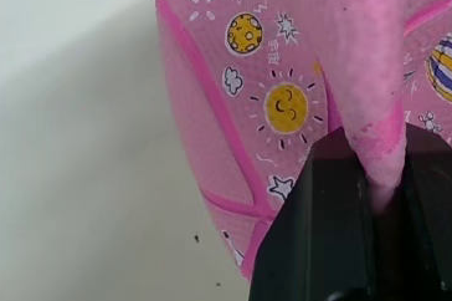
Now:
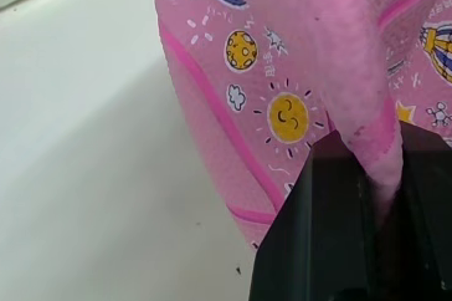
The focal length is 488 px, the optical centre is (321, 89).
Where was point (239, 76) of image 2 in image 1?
[238, 60]
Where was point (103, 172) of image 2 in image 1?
[67, 113]
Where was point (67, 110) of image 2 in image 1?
[34, 41]
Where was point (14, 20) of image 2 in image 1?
out of view
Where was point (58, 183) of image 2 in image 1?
[18, 117]
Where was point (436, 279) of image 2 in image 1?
on the gripper
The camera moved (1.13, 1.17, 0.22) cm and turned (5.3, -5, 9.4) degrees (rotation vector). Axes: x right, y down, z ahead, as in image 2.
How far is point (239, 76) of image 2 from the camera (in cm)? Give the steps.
Match in image 1: (238, 60)
Lens distortion: small
Corrected for the turn = (238, 60) rotated by (-5.3, 5, -9.4) degrees = (281, 115)
Shift in x = 281 - 239 = 42 px
Pixels from centre = 281 - 321 = -40 px
Depth = (focal length * move right - pixels from centre * move ahead) / shift = (488 * 1.13 - (-40) * 0.22) / 42 = (551.44 - (-8.8)) / 42 = 560.24 / 42 = 13.3 cm
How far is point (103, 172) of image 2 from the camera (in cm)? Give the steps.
Match in image 1: (67, 113)
Lens distortion: small
Corrected for the turn = (67, 113) rotated by (-5.3, 5, -9.4) degrees = (127, 193)
Shift in x = 127 - 103 = 24 px
Pixels from centre = 127 - 321 = -194 px
Depth = (focal length * move right - pixels from centre * move ahead) / shift = (488 * 1.13 - (-194) * 0.22) / 24 = (551.44 - (-42.68)) / 24 = 594.12 / 24 = 24.8 cm
